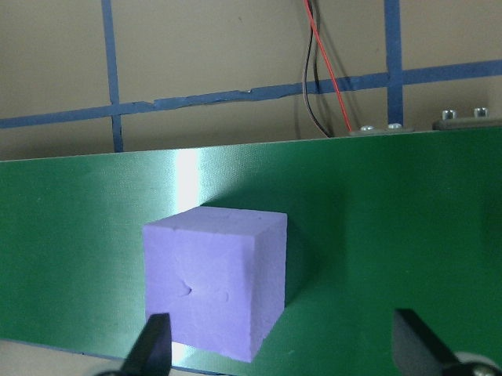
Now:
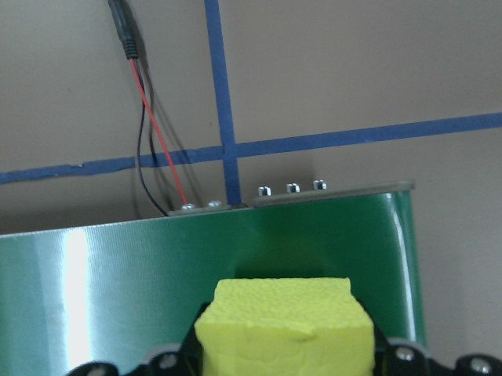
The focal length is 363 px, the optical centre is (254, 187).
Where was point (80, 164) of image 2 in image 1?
[248, 90]
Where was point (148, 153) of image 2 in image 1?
[312, 80]
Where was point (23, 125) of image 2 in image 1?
[198, 54]
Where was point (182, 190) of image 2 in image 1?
[347, 116]
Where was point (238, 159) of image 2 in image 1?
[404, 86]
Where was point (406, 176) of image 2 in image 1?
out of view
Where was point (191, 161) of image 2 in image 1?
[354, 88]
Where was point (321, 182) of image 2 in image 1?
[496, 111]
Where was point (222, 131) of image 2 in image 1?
[389, 58]
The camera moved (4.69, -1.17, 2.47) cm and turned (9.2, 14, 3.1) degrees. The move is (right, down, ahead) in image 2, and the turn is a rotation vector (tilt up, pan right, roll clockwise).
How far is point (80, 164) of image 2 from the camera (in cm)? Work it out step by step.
Same point in image 1: (248, 90)
Lens distortion: small
Without the rotation = (248, 90) rotated by (-9.2, -14, -3.1) degrees = (155, 151)
Disparity in x = 155 - 80 = 75 px
Pixels from centre = 155 - 254 = -99 px
Depth = (focal length * move right - pixels from centre * move ahead) / disparity = (363 * 4.69 - (-99) * 2.47) / 75 = (1702.47 - (-244.53)) / 75 = 1947 / 75 = 26.0 cm
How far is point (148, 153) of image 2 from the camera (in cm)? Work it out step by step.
Same point in image 1: (312, 80)
Lens distortion: small
Without the rotation = (312, 80) rotated by (-9.2, -14, -3.1) degrees = (218, 141)
Disparity in x = 218 - 148 = 70 px
Pixels from centre = 218 - 254 = -36 px
Depth = (focal length * move right - pixels from centre * move ahead) / disparity = (363 * 4.69 - (-36) * 2.47) / 70 = (1702.47 - (-88.92)) / 70 = 1791.39 / 70 = 25.6 cm
